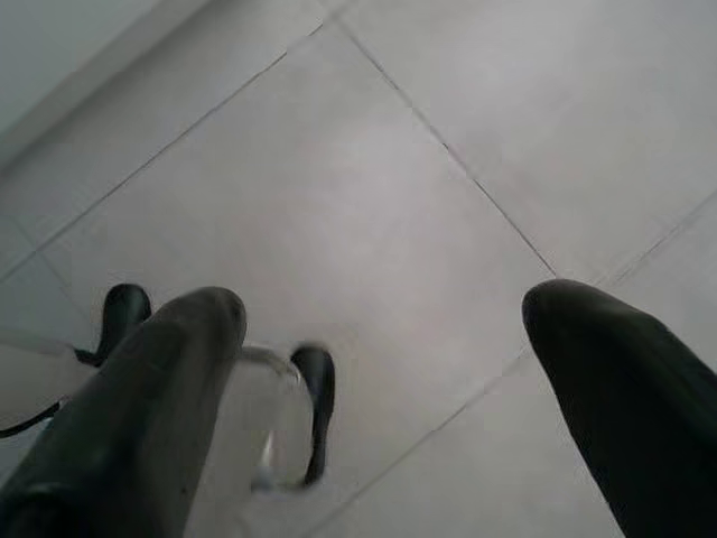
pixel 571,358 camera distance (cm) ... 8.2
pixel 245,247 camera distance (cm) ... 63.3
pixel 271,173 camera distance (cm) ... 63.5
